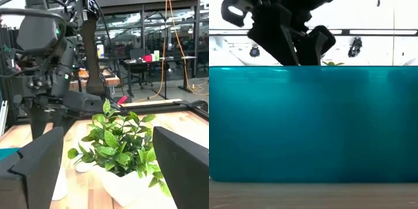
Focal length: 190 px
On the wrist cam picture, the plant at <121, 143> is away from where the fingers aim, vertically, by 111 mm down.
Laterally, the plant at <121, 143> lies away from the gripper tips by 34 mm to the right.
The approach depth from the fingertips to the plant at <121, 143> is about 172 mm.
